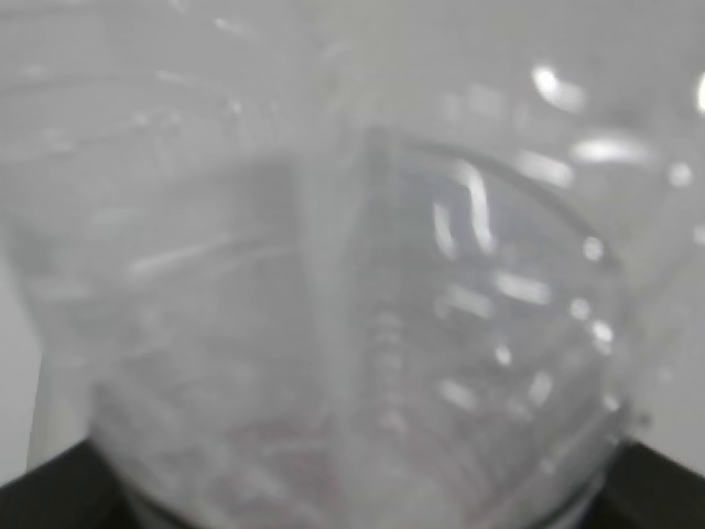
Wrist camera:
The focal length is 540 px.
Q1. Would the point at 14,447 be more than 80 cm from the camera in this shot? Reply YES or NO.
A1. NO

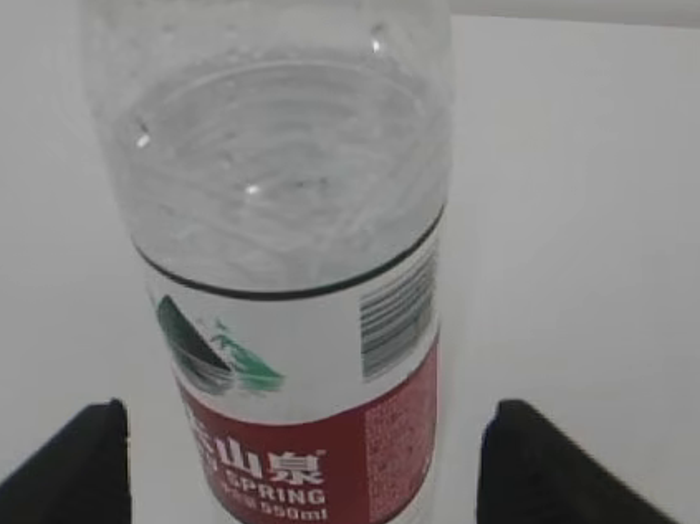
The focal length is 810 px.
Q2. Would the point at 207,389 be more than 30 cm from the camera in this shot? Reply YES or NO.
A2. NO

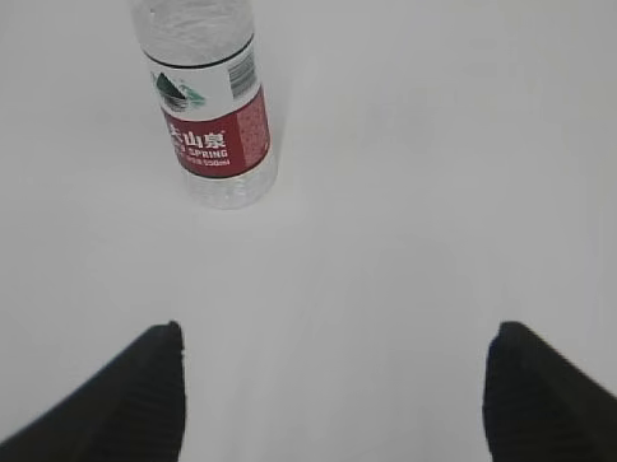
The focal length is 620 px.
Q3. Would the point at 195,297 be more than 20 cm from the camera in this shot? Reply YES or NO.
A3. YES

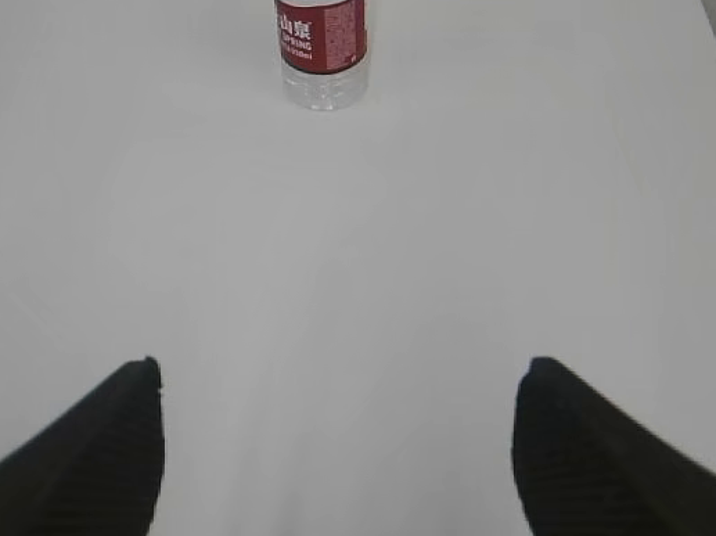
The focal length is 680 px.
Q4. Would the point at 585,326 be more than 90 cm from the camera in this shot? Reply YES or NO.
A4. NO

